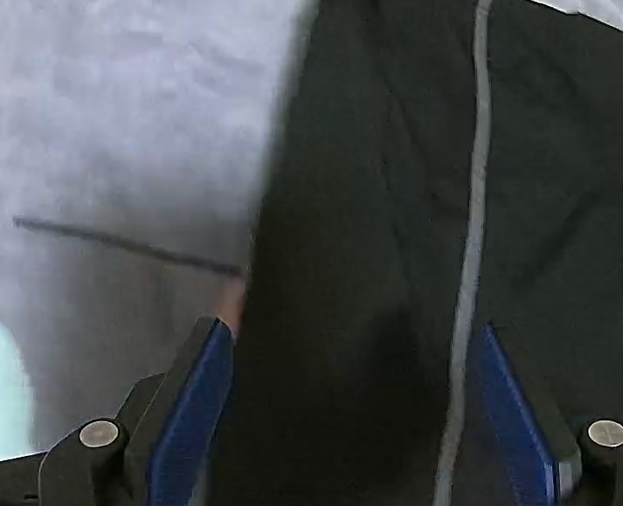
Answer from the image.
Operator: Which has more distance from the camera: point <231, 196> or point <19, 362>?
Robot: point <231, 196>
Operator: Which has more distance from the camera: point <26, 423> or point <207, 65>?
Robot: point <207, 65>
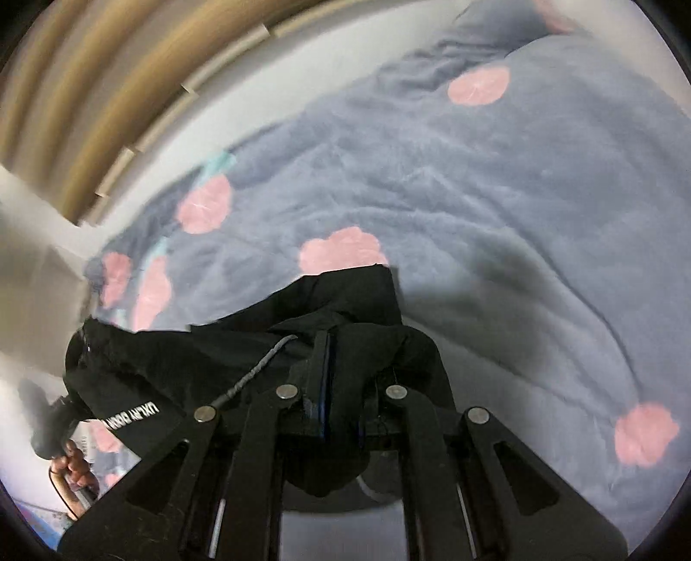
Operator: Which has more distance from the camera: point <271, 69> or point <216, 420>?
Robot: point <271, 69>
Operator: Which has more distance from the camera: point <286, 68> or point <378, 445>?
Robot: point <286, 68>
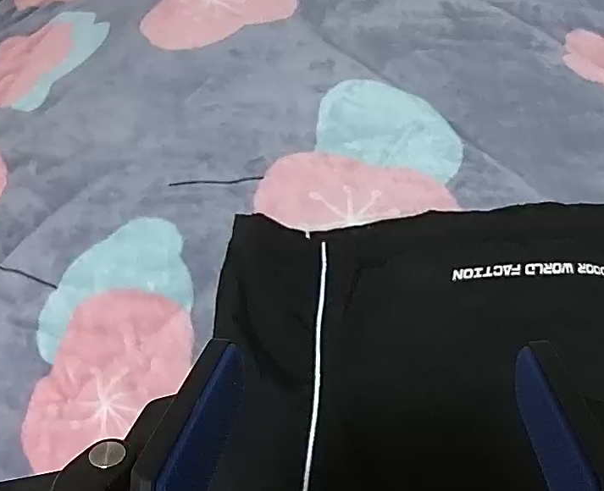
Operator: Which has more distance from the camera: point <307, 353> or point <403, 113>?
Robot: point <403, 113>
Operator: Which has more distance from the camera: point <490, 186> or point <439, 443>?
Robot: point <490, 186>
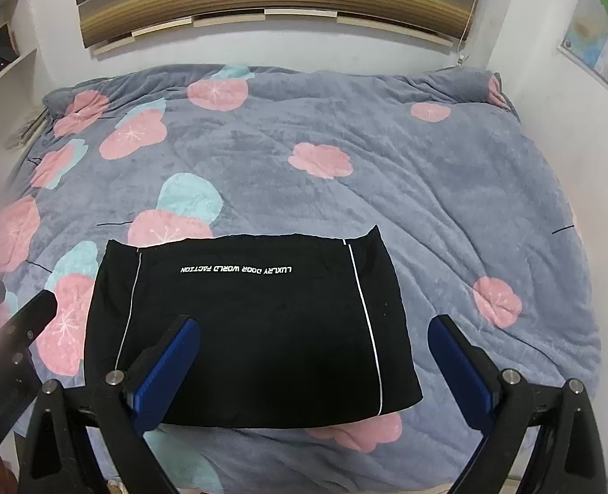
Operator: Which has more distance from the camera: point <349, 27> or point <303, 66>?
Robot: point <303, 66>
Operator: Which has more distance from the camera: point <536, 245> or point <222, 141>?
Robot: point <222, 141>
